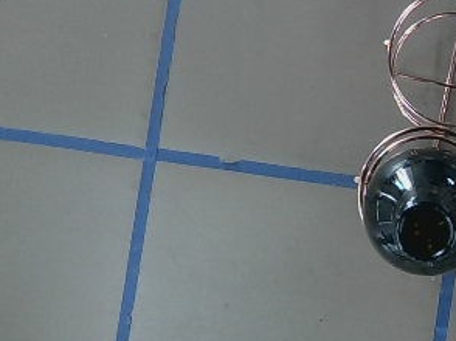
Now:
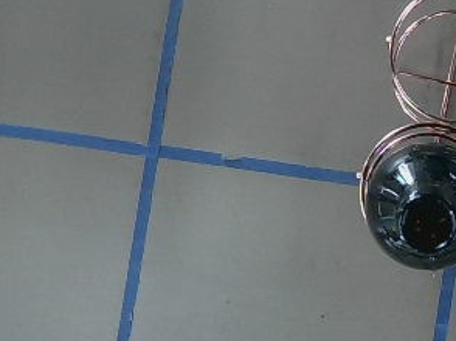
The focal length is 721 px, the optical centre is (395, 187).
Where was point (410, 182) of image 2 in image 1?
[408, 187]
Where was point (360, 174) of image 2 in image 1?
[359, 178]
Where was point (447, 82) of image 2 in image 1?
[446, 85]
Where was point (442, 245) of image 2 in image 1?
[440, 253]
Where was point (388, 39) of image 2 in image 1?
[386, 42]
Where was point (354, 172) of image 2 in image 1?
[353, 176]
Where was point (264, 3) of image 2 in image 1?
[262, 5]
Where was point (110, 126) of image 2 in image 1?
[108, 129]
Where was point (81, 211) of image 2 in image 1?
[79, 214]
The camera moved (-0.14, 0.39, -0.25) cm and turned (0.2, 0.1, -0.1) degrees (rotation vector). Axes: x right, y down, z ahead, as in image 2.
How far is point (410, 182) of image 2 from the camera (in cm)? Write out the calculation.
Match in image 1: (408, 187)
Lens distortion: small
With the camera's turn undone = (408, 187) rotated by (-0.2, -0.1, 0.1) degrees = (407, 190)
Parallax in y = 190 − 182 = 8 px, too small to triangulate
Depth by eye ≈ 38.4 cm
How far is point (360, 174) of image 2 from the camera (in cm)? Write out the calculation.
Match in image 1: (359, 178)
Lens distortion: small
With the camera's turn undone = (359, 178) rotated by (-0.2, -0.1, 0.1) degrees = (358, 180)
Parallax in y = 180 − 174 = 6 px, too small to triangulate
Depth by eye ≈ 54.7 cm
